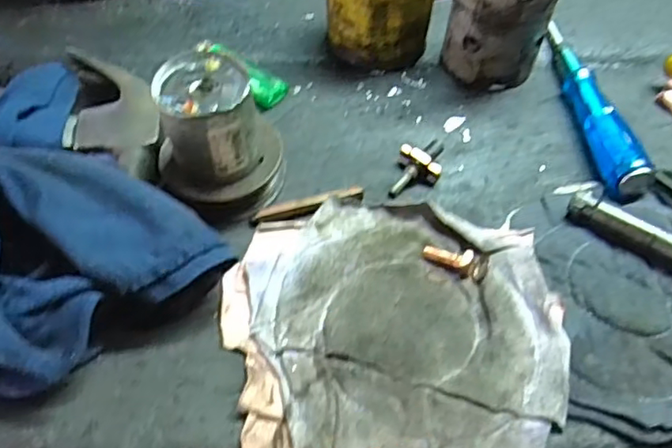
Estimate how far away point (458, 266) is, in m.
0.314
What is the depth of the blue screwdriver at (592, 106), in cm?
39.8
